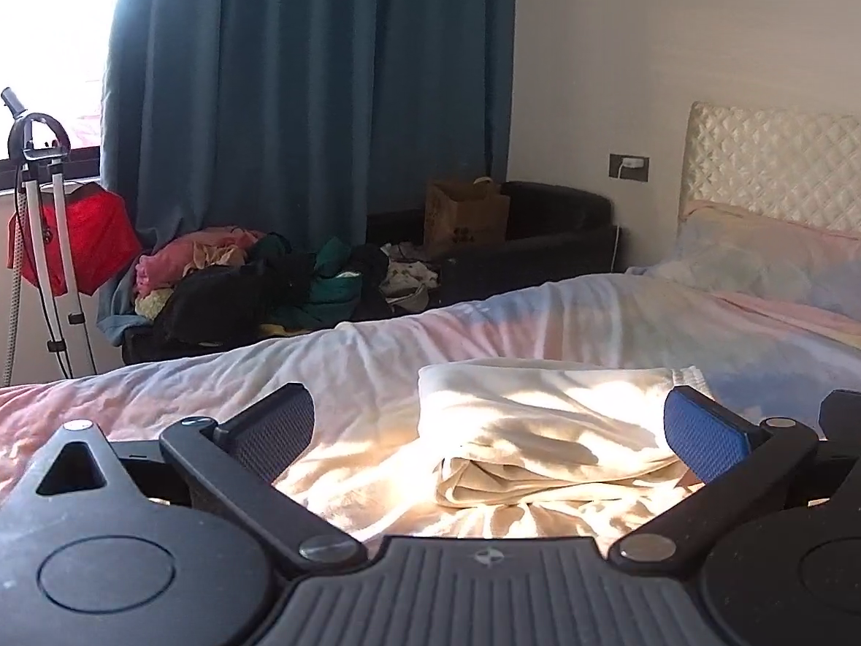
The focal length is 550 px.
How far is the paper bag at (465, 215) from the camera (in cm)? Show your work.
Actual size ≈ 32.0 cm
Edge pixels: (424, 219), (509, 211)
Size in pixels = √((509 - 424)² + (219 - 211)²) = 85 px
Distance from the camera = focal length × actual size / size in pixels = 550 × 32.0 / 85 = 207.1 cm
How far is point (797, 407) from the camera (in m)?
0.70
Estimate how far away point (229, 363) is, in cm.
78.6
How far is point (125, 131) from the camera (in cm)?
140.9
